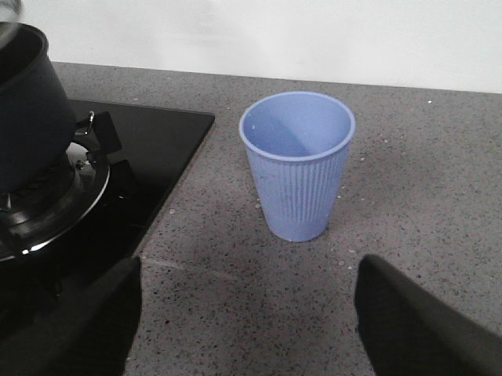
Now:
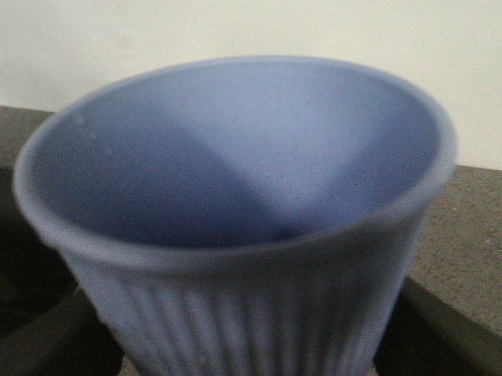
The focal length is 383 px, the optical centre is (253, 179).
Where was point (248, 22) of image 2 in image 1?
out of view
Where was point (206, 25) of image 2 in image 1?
out of view
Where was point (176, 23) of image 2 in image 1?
out of view
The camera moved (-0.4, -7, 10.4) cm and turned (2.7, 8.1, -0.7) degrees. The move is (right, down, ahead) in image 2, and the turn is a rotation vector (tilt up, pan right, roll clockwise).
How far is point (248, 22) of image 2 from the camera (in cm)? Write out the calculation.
In image 1: out of view, so can't triangulate
Depth by eye ≈ 33.7 cm
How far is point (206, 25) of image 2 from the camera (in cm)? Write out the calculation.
In image 1: out of view, so can't triangulate
Depth by eye ≈ 34.6 cm
